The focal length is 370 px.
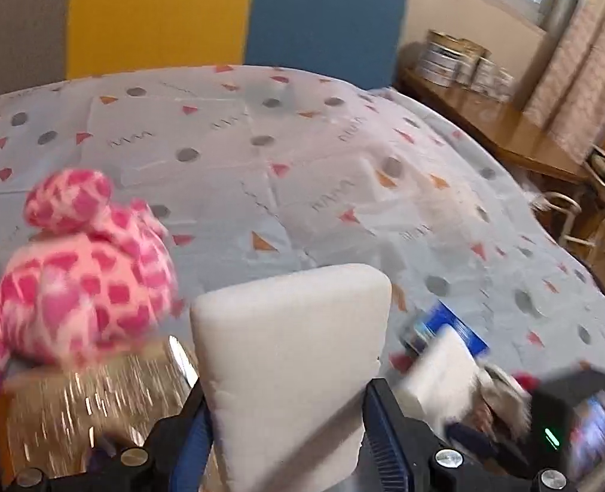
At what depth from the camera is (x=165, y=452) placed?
7.1cm

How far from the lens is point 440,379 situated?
26.7 cm

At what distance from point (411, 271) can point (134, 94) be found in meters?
0.49

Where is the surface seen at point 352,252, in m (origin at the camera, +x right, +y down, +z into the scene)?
(0.053, 0.007, 0.386)

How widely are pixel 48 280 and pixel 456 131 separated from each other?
2.542ft

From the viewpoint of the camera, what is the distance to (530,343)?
1.233 feet

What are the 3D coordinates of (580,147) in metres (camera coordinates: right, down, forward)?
(1.196, -0.466, 1.212)

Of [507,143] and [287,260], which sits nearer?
[287,260]

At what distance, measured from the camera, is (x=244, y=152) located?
0.49 metres

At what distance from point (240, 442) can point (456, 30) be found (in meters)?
1.40

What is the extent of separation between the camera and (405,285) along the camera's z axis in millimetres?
372

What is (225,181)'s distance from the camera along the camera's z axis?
1.470 feet

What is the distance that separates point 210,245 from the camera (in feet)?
1.21

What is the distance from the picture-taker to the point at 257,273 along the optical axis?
0.35 m

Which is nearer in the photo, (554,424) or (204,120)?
(554,424)

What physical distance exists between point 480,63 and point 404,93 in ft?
1.14

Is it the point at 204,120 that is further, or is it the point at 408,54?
the point at 408,54

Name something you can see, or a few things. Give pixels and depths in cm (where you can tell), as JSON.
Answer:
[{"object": "white foam block", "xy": [290, 381], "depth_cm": 9.7}, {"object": "gold tissue box", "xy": [98, 395], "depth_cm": 13.8}, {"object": "pink spotted plush", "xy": [66, 273]}]
